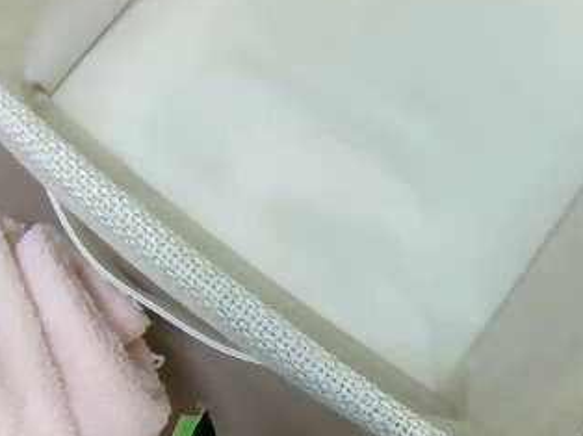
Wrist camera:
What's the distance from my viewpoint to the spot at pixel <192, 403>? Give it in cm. Somewhere near 24.6 centimeters.
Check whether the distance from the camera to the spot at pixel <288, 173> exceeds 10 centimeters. yep
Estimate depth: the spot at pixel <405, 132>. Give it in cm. It's roughly 26.2 centimeters from the lens.
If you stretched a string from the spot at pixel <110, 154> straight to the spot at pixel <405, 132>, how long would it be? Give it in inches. Best guess: 4.6 inches.
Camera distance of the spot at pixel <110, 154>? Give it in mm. It's roughly 261 millimeters from the lens.
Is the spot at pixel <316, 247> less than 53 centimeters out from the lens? yep
